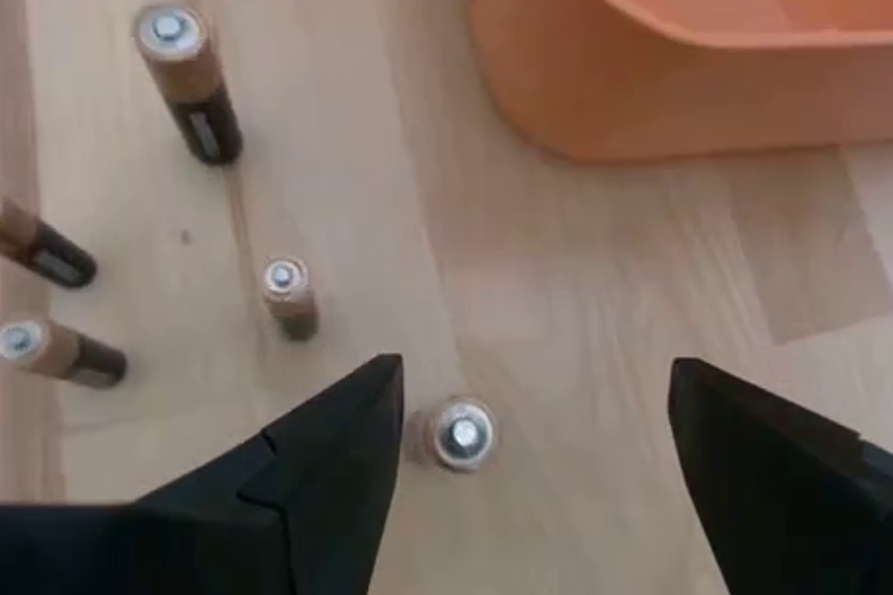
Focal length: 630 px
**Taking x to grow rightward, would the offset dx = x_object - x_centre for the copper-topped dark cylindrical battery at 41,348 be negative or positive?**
negative

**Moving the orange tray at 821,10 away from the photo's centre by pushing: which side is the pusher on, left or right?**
left

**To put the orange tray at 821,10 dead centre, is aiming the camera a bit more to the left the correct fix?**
no

